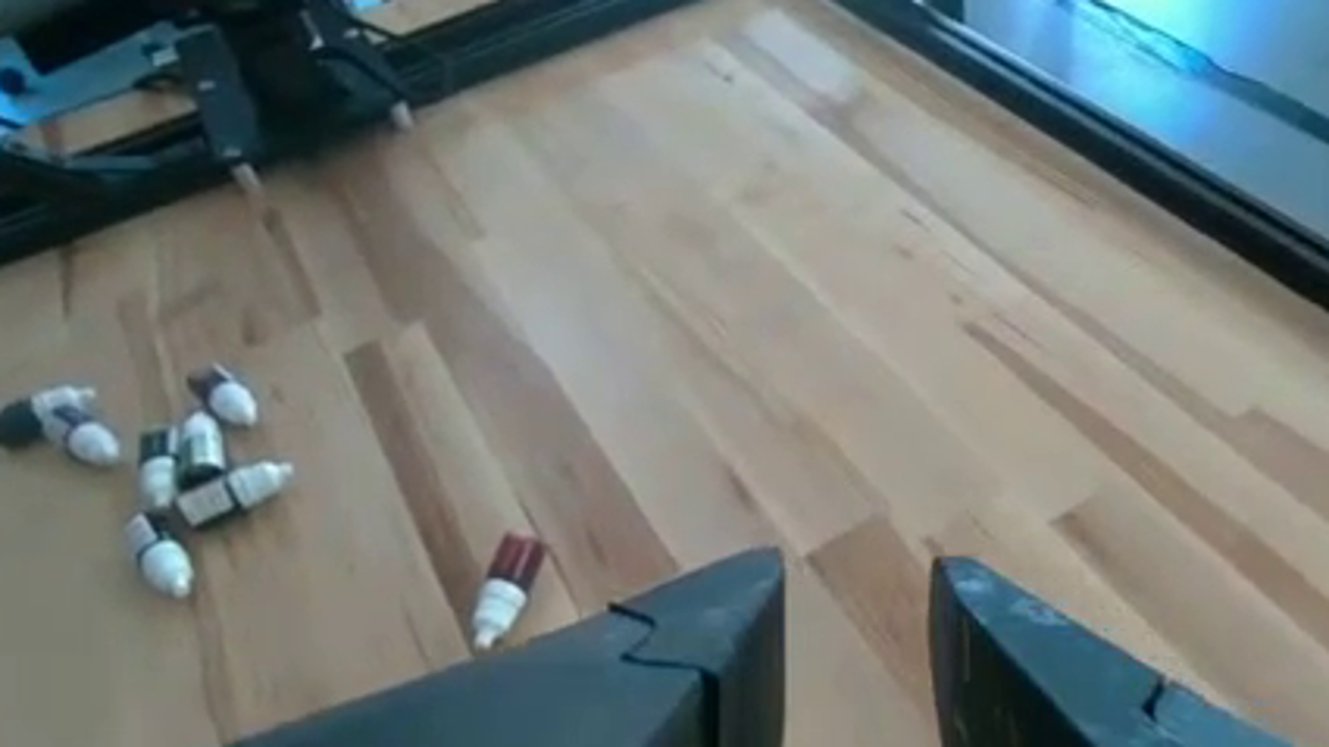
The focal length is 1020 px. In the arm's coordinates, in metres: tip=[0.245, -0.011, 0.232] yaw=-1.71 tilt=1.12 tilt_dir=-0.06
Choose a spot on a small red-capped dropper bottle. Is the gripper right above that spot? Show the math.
Small red-capped dropper bottle: at (520, 548)
Going straight down, the gripper lands: below the image
Error right in the image ~ -0.151 m
Error up in the image ~ 0.180 m
Image right, in the arm's axes = (cos(yaw), sin(yaw)) = (cos(-1.71), sin(-1.71)) = (-0.139, -0.990)
Image up, in the arm's axes = (-sin(yaw), cos(yaw)) = (0.990, -0.139)
Move = error right * image right + error up * image up = -0.151 * (-0.139, -0.990) + 0.180 * (0.990, -0.139) = (0.199, 0.124) m
New position = tip + move = (0.245, -0.011) + (0.199, 0.124) = (0.444, 0.113) m
Distance to move = sqrt(0.199**2 + 0.124**2) = 0.234 m
Lined up (within 0.02 m)? 0.234 >= 0.02, so no
